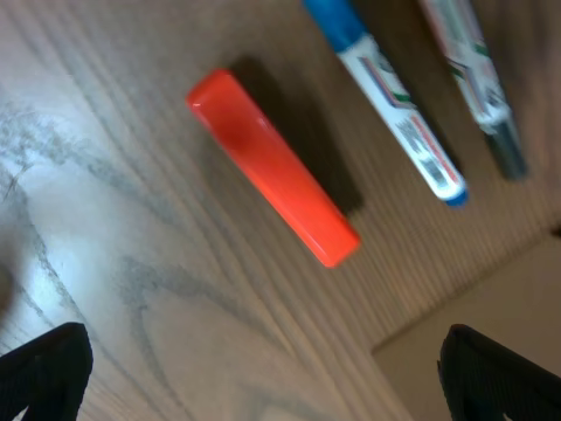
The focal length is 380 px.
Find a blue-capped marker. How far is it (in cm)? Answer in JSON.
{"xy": [354, 45], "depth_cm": 16.3}
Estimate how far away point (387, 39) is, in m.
0.177
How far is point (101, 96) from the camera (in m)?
0.166
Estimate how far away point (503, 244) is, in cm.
23.1
